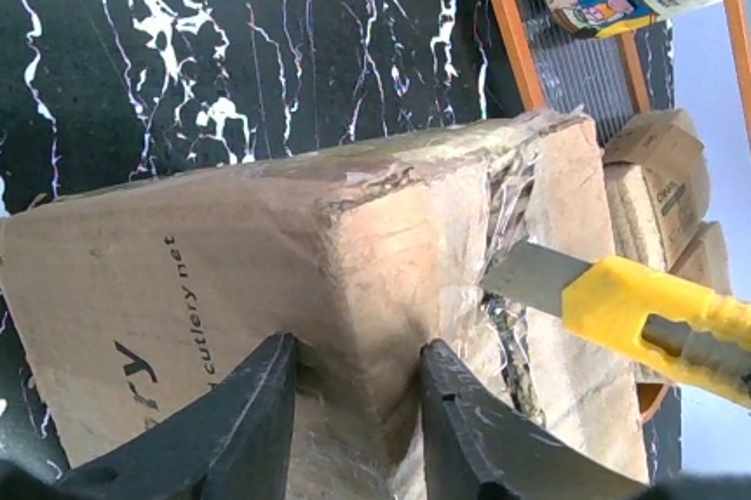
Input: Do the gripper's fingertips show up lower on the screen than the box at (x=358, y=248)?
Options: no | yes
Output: yes
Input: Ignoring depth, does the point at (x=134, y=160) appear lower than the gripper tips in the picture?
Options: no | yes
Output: no
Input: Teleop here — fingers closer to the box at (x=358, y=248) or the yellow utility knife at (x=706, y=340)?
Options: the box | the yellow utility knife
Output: the box
